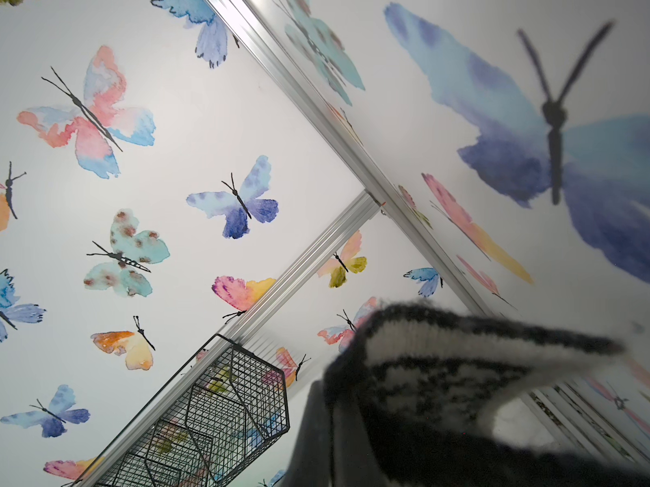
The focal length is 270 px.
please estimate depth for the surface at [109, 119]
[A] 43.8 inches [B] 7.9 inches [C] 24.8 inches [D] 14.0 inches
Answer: D
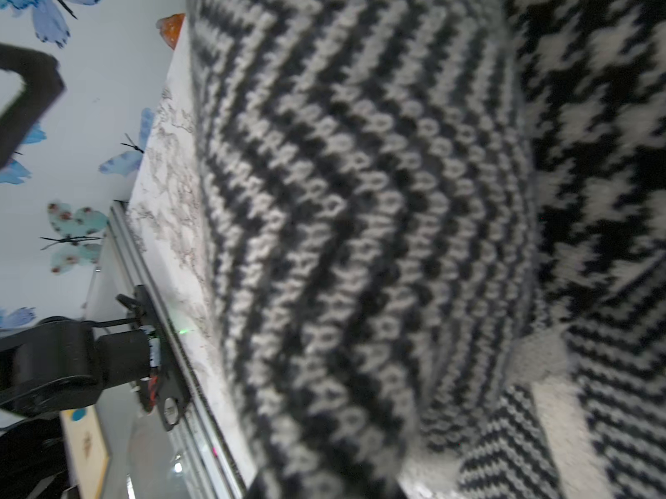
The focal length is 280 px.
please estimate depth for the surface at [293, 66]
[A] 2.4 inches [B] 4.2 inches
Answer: A
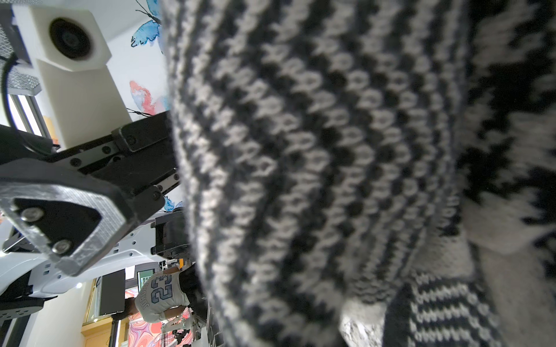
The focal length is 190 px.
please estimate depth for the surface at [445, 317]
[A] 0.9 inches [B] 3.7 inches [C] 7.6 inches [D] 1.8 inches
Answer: B
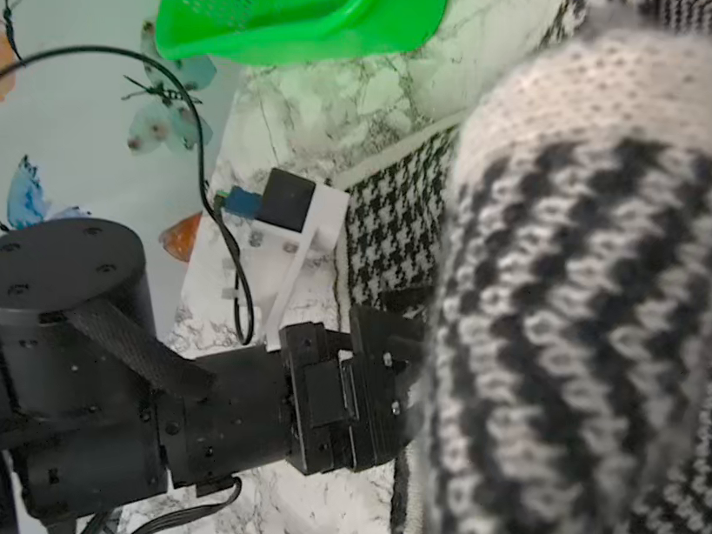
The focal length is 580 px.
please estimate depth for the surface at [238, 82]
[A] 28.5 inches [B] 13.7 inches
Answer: A
